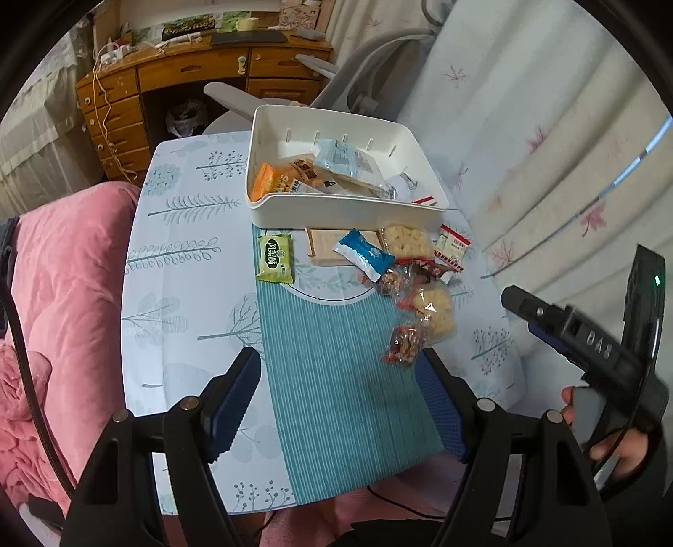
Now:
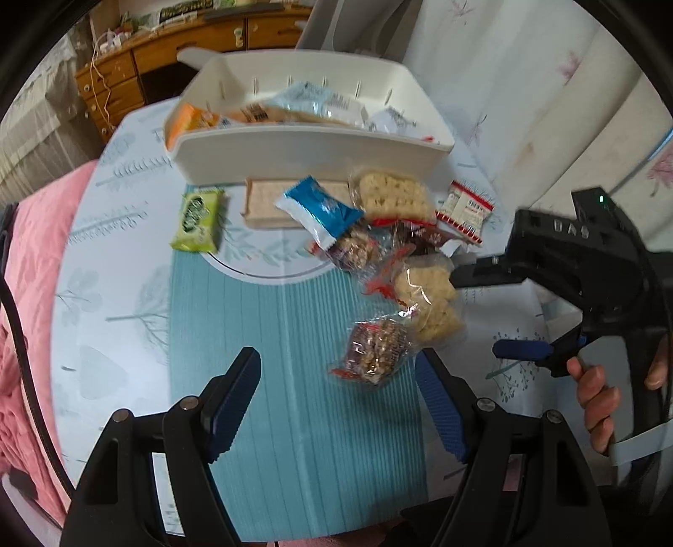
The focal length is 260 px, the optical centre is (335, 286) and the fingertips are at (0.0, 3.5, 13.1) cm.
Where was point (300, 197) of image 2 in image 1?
[353, 245]
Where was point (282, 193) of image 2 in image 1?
[336, 240]
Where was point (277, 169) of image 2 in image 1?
[331, 221]
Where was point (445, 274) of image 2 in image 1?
[443, 293]
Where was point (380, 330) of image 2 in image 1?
[411, 329]
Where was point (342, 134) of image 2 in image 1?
[378, 202]
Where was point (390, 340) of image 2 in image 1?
[417, 335]
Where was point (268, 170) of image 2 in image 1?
[325, 222]
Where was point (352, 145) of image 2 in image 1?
[383, 208]
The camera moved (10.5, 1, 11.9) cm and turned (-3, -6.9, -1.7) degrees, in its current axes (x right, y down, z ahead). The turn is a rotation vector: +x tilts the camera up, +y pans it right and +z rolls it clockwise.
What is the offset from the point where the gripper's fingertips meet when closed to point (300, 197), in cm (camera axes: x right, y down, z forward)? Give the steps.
Same point in image 1: (353, 245)
Lens distortion: small
With the camera's turn undone = (353, 245) rotated by (3, 6.9, 1.7) degrees = (387, 231)
Shift in x = 387 - 300 = 87 px
Pixels from centre = 387 - 335 = 52 px
Depth = (focal length · move right - pixels from centre · move ahead) / shift = (260 · 10.5 - 52 · 11.9) / 87 = (2730 - 618.8) / 87 = 2111.2 / 87 = 24.3 cm
Right of the camera ≈ -3.4 cm
Down from the camera ≈ -8.7 cm
From the fingertips = (right, down, depth) - fingertips = (-3.4, -8.7, 24.3) - (0.0, 3.5, 13.1) = (-3.4, -12.2, 11.2) cm
Would the fingertips close on that exact spot? no
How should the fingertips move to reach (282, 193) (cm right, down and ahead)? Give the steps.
Same point in image 1: (336, 240)
Lens distortion: small
With the camera's turn undone = (336, 240) rotated by (3, 6.9, 1.7) degrees = (369, 226)
Shift in x = 369 - 282 = 87 px
Pixels from centre = 369 - 335 = 34 px
Depth = (focal length · move right - pixels from centre · move ahead) / shift = (260 · 10.5 - 34 · 11.9) / 87 = (2730 - 404.6) / 87 = 2325.4 / 87 = 26.7 cm
Right of the camera ≈ -5.9 cm
Down from the camera ≈ -10.2 cm
From the fingertips = (right, down, depth) - fingertips = (-5.9, -10.2, 26.7) - (0.0, 3.5, 13.1) = (-5.9, -13.7, 13.6) cm
Would the fingertips close on that exact spot? no
